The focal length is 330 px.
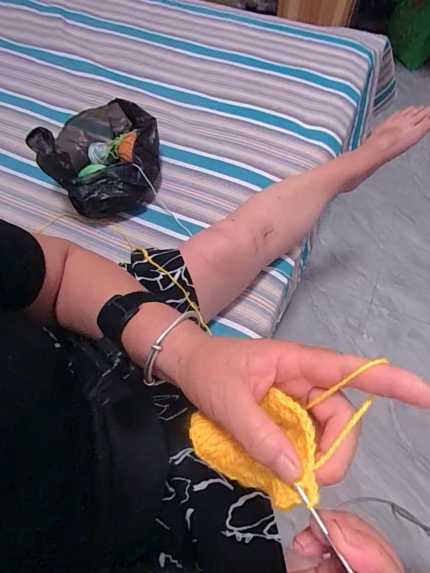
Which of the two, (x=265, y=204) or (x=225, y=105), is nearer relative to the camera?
(x=265, y=204)

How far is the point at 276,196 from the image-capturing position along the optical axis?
58.2 centimetres

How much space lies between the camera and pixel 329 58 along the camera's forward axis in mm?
885

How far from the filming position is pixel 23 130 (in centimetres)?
87.3

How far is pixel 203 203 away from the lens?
685mm

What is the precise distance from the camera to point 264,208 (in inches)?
22.17

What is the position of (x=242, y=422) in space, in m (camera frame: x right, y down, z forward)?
(0.015, 0.072, 0.175)

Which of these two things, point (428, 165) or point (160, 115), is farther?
point (428, 165)

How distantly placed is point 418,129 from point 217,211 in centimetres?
44.0

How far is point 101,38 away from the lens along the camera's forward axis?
1033 millimetres

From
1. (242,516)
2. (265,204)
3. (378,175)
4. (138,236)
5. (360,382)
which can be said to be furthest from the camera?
(378,175)

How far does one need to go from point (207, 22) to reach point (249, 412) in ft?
3.977

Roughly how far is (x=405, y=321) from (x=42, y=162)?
3.723 feet

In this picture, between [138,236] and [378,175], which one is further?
[378,175]

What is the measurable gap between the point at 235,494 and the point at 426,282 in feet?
3.441

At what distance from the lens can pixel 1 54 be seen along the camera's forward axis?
109.1 cm

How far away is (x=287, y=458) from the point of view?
164mm

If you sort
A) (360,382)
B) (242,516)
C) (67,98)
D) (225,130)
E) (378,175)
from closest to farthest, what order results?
(360,382) < (242,516) < (225,130) < (67,98) < (378,175)

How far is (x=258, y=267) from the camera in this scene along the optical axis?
569mm

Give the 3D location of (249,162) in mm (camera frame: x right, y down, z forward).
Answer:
(76, -275, 730)

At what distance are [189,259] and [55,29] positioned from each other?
3.739 feet

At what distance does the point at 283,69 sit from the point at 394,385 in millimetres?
971

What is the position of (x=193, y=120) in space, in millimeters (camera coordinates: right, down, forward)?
(-52, -402, 800)
